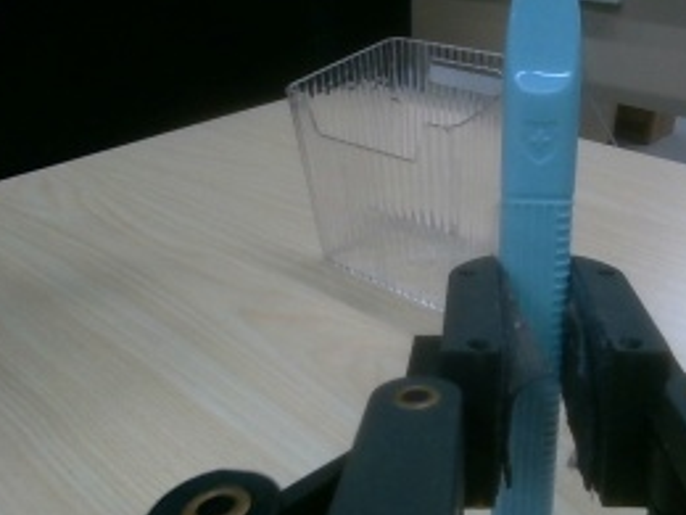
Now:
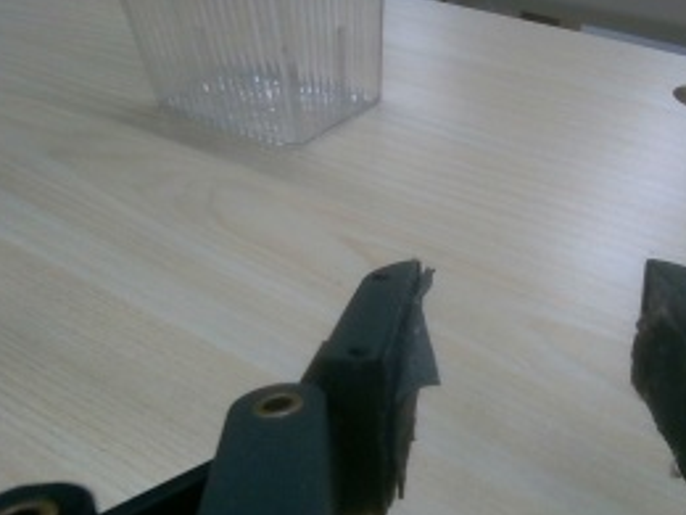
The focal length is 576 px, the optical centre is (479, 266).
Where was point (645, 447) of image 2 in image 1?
out of view
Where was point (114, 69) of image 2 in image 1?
[283, 218]
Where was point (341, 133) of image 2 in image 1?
hidden
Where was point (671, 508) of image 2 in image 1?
out of view
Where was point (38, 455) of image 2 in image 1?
out of view
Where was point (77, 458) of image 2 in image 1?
out of view
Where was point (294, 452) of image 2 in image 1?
on the gripper
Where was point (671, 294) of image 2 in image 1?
on the gripper
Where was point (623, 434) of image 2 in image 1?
out of view
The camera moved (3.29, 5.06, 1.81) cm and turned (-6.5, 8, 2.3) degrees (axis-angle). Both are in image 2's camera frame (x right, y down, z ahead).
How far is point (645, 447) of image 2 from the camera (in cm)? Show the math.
Same point in image 1: out of view, so can't triangulate
Depth by eye ≈ 16.7 cm
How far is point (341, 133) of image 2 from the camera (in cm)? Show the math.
Same point in image 1: hidden, so can't triangulate
Depth by eye ≈ 30.4 cm
